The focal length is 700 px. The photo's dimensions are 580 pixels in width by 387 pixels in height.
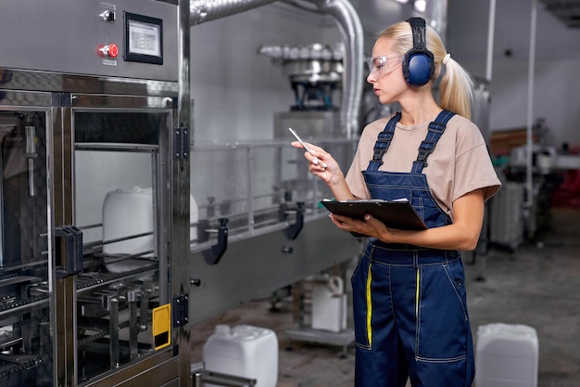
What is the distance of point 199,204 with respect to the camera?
2.26m

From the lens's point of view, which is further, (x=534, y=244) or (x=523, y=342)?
(x=534, y=244)

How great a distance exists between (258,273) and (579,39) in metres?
8.49

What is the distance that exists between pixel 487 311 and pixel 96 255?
3.03 metres

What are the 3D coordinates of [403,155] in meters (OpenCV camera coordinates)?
(0.23, -0.08, 1.43)

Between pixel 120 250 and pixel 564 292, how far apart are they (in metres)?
3.72

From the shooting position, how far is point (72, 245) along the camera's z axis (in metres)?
1.34

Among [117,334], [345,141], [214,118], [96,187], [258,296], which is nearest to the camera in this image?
[117,334]

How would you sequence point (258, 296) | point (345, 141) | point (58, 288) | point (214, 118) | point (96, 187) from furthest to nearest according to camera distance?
point (214, 118), point (345, 141), point (258, 296), point (96, 187), point (58, 288)

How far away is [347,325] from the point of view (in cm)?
388

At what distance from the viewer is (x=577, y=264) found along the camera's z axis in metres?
5.66

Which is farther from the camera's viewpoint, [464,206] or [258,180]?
[258,180]

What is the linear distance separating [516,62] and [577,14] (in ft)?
7.79

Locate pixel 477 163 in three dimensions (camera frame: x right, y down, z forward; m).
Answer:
(0.37, -0.06, 1.37)

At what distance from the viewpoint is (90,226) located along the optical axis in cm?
186

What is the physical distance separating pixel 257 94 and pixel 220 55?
0.87 m

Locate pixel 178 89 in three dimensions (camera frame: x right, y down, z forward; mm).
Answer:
(-263, -244, 1653)

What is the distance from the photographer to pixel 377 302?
1.44 meters

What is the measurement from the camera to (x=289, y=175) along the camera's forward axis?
9.58 feet

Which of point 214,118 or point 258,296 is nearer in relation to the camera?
point 258,296

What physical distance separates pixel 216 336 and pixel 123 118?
1.28m

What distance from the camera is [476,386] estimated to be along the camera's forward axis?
2.90 m

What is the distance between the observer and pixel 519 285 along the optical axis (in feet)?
16.4
